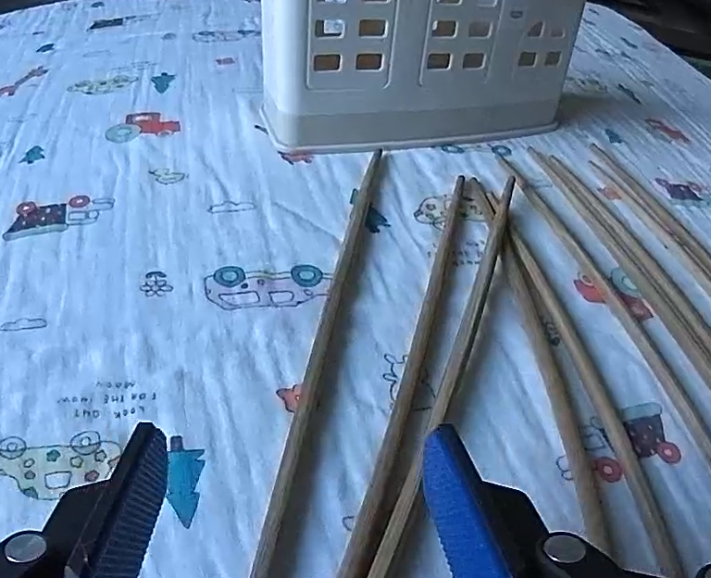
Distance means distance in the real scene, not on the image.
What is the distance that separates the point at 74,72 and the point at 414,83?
259 mm

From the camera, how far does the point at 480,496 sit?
0.090m

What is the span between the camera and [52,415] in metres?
0.182

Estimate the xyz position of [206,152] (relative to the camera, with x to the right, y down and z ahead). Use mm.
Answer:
(-82, -76, 304)

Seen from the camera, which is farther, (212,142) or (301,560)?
(212,142)

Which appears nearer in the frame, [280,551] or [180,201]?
[280,551]

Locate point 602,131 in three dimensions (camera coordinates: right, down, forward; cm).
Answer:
(17.8, -11.0, 37.0)

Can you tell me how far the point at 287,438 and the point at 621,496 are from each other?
12.3cm

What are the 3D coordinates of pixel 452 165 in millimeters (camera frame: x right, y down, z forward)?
(55, -69, 314)

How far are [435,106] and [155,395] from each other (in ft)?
0.713

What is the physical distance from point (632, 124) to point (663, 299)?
20.0cm

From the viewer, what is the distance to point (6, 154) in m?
0.292

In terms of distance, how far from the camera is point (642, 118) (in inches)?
15.81

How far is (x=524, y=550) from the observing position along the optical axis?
77 mm

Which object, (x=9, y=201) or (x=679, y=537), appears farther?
(x=9, y=201)

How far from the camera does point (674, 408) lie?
21.1 centimetres

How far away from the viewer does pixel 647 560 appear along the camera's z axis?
16.4 centimetres

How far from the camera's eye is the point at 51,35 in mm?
426

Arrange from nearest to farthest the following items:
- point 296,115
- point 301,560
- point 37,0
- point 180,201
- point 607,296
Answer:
1. point 301,560
2. point 607,296
3. point 180,201
4. point 296,115
5. point 37,0

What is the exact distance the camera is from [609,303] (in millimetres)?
248

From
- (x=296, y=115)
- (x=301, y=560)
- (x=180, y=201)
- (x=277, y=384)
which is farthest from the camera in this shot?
(x=296, y=115)

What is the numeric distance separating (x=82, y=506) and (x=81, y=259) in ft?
0.603

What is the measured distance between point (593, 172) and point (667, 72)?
0.948 feet
